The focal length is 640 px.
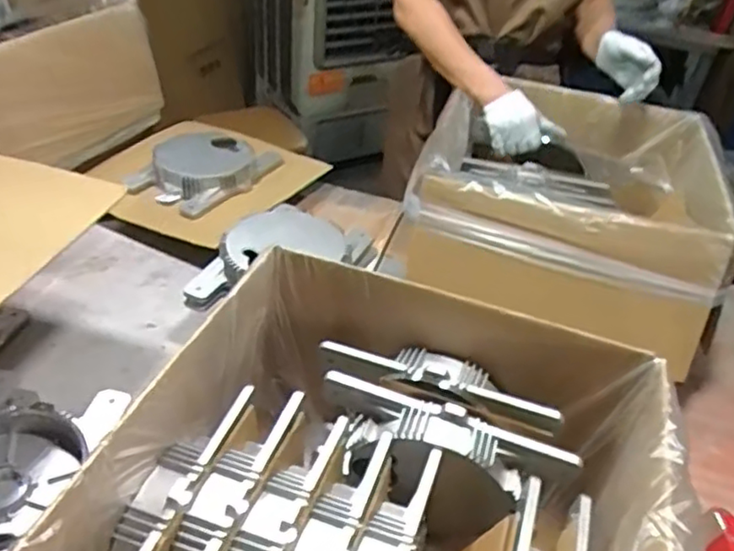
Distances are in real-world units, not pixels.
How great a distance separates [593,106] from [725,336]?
0.471 meters

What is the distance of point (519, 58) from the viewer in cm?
126.0

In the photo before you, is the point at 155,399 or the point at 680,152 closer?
the point at 155,399

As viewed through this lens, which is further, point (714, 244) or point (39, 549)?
point (714, 244)

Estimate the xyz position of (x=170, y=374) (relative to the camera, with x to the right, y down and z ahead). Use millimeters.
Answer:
(-170, 86, 559)

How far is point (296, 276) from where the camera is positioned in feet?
2.313

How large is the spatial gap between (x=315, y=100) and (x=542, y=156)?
1.586 m

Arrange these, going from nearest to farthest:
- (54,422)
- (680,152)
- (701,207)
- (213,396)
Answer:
(213,396)
(54,422)
(701,207)
(680,152)

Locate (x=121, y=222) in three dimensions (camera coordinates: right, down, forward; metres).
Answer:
(-0.429, -0.092, 1.141)

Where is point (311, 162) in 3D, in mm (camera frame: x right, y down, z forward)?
(-112, -228, 1321)

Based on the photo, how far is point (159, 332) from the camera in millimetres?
978

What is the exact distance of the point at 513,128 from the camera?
3.543ft

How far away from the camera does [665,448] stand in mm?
537

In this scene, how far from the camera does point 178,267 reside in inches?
43.64

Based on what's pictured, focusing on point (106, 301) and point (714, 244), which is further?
point (106, 301)

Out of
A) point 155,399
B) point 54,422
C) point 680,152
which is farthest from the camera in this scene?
point 680,152

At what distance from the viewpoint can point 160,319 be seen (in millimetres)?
993

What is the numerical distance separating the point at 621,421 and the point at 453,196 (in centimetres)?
36.6

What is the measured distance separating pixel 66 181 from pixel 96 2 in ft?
2.117

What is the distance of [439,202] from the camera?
879 mm

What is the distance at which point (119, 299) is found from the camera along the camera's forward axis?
1021mm

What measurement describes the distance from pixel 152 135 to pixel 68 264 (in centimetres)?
42.8

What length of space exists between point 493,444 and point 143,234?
763 millimetres
